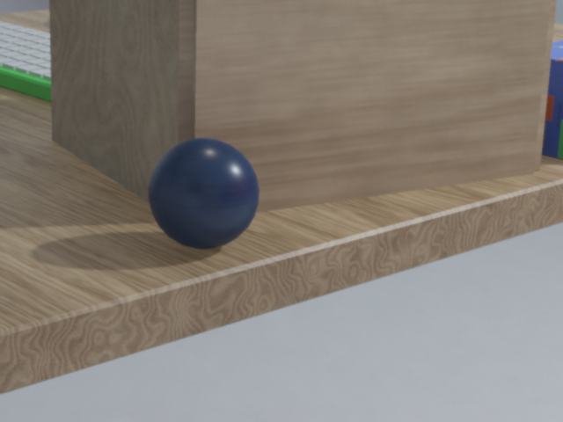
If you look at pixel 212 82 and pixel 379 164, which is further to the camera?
pixel 379 164

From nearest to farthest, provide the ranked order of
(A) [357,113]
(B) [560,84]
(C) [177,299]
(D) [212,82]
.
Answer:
1. (C) [177,299]
2. (D) [212,82]
3. (A) [357,113]
4. (B) [560,84]

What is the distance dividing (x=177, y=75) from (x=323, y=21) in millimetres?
90

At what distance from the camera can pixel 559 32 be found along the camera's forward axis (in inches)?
54.04

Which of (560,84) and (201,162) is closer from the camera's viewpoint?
(201,162)

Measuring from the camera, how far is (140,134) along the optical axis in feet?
2.38

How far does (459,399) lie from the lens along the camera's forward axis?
6.969 ft

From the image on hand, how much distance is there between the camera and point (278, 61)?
0.69 m

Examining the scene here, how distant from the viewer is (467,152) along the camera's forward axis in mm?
781

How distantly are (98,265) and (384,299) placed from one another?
196.0 centimetres

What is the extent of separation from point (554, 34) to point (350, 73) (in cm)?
69.1

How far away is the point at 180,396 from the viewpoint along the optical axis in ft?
6.89

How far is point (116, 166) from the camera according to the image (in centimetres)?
76.0

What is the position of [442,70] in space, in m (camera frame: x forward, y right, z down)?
(0.754, 0.096, -0.083)

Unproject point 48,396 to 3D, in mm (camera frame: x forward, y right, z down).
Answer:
(2083, -383, 305)

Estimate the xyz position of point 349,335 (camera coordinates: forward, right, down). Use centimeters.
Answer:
(237.0, 12.8, 23.3)

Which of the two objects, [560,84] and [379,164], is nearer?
[379,164]

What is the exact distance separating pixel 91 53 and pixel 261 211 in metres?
0.15

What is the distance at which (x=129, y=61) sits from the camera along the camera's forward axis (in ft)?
2.38

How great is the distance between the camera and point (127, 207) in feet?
2.35

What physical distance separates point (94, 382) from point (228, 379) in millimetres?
226

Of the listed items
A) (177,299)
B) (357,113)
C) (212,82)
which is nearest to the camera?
(177,299)

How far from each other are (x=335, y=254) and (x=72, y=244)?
138 millimetres
